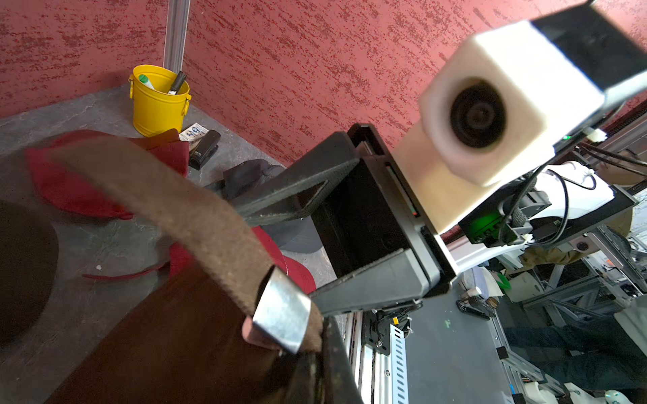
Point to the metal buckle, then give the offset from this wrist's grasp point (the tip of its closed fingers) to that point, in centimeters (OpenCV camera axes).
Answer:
(281, 311), offset (-1.3, -1.7, -2.1)

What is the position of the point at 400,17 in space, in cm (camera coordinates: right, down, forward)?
(17.4, -37.6, 49.7)

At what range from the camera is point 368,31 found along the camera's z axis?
1.716ft

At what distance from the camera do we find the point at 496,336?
2.438ft

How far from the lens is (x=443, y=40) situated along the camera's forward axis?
1.647ft

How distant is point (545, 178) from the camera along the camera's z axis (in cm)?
24.7

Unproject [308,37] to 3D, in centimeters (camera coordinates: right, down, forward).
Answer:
(-3.1, -37.3, 55.6)

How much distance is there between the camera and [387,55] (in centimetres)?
54.0

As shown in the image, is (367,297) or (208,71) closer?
(367,297)

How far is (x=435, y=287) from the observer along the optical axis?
11.8 centimetres

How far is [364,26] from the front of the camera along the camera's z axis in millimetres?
519

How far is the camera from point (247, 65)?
2.050 feet

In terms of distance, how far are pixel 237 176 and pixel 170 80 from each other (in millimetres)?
250

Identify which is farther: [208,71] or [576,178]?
[208,71]

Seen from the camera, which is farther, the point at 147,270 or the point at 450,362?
the point at 450,362

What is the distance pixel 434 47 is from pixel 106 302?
2.435 feet

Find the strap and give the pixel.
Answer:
[168,189]

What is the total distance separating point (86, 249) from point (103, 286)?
0.063 metres

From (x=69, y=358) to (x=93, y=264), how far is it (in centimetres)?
11.2
